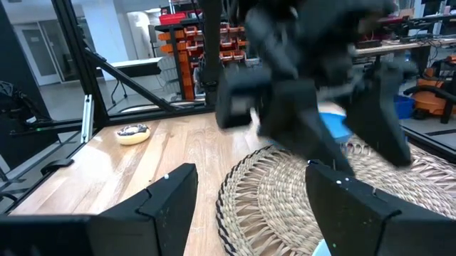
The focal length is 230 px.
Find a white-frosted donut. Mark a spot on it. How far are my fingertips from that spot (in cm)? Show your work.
Where the fingertips would meet: pixel (251, 168), depth ≈ 10.9 cm
White-frosted donut: pixel (133, 134), depth ≈ 57.9 cm
Ahead = object depth − fingertip depth = 57.9 − 10.9 = 47.0 cm
Right of the fingertips ≈ -25.1 cm
Down from the fingertips ≈ -0.7 cm
Distance = √(ahead² + right² + down²) = √(47.0² + (-25.1)² + (-0.7)²) = 53.3 cm
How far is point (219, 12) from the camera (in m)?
0.52
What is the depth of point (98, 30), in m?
4.59
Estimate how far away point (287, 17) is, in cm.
20.4
